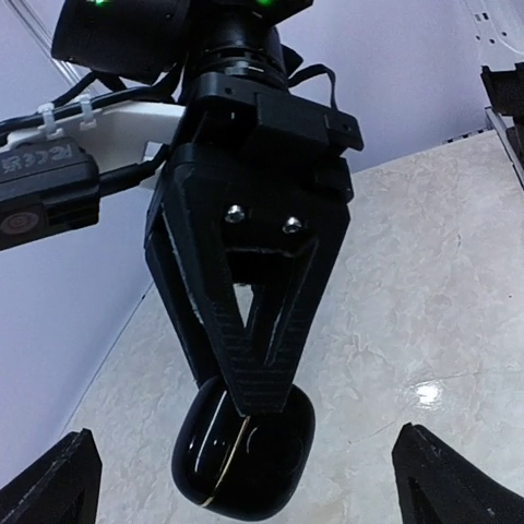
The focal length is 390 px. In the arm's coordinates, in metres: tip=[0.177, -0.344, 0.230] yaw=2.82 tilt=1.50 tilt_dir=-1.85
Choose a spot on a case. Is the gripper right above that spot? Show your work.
Case: pixel (241, 456)
Spot straight below the gripper: (299, 492)
Error right in the picture ≈ -0.009 m
Error up in the picture ≈ 0.009 m
Picture right, in the arm's axes = (cos(yaw), sin(yaw)) = (cos(2.82), sin(2.82)) = (-0.949, 0.316)
Picture up, in the arm's axes = (-sin(yaw), cos(yaw)) = (-0.316, -0.949)
Move = error right * picture right + error up * picture up = -0.009 * (-0.949, 0.316) + 0.009 * (-0.316, -0.949) = (0.006, -0.011) m
Target = tip + move = (0.177, -0.344) + (0.006, -0.011) = (0.183, -0.355) m
Distance to move = sqrt(0.006^2 + (-0.011)^2) = 0.013 m
Lined up (within 0.02 m)? 0.013 < 0.02, so yes
